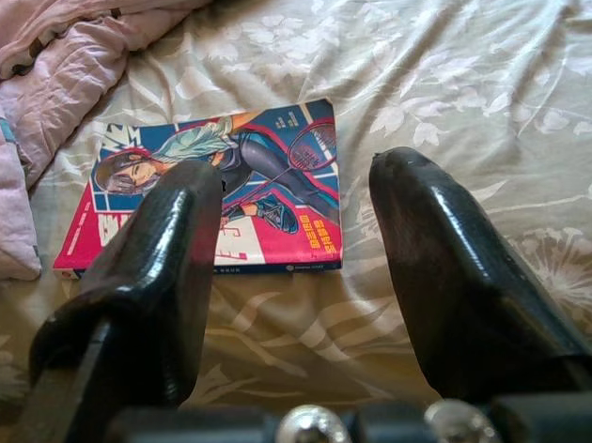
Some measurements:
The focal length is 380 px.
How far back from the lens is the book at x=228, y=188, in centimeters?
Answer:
30 centimeters
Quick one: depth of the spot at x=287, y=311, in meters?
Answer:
0.26 meters
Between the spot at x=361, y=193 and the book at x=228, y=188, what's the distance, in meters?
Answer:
0.10 meters
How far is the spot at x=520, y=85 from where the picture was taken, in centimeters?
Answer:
35 centimeters
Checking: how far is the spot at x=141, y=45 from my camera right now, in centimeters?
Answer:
44 centimeters
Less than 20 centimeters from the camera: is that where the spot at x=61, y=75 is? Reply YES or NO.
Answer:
NO
